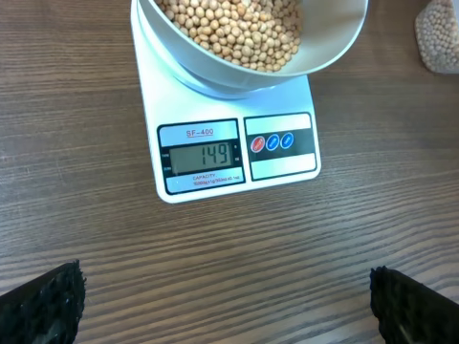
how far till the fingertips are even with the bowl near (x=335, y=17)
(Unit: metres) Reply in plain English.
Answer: The axial distance from the jaws to the bowl near (x=335, y=17) is 0.198 metres.
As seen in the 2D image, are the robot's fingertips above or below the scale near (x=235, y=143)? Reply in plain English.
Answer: In the 2D image, the robot's fingertips are below the scale near (x=235, y=143).
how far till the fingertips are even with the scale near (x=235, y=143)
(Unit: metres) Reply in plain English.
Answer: The axial distance from the jaws to the scale near (x=235, y=143) is 0.176 metres.
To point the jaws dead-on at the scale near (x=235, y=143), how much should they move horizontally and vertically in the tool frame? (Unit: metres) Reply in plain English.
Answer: The sideways and vertical offset from the gripper's axis to the scale near (x=235, y=143) is 0.001 metres to the right and 0.022 metres down.
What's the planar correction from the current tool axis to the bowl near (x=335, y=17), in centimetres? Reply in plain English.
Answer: Aligning the claw with the bowl near (x=335, y=17) in the gripper's frame takes 7.8 centimetres to the right and 7.5 centimetres up.
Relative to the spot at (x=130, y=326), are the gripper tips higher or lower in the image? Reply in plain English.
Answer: The gripper tips are higher in the image.
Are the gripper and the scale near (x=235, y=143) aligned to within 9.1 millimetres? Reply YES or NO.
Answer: NO
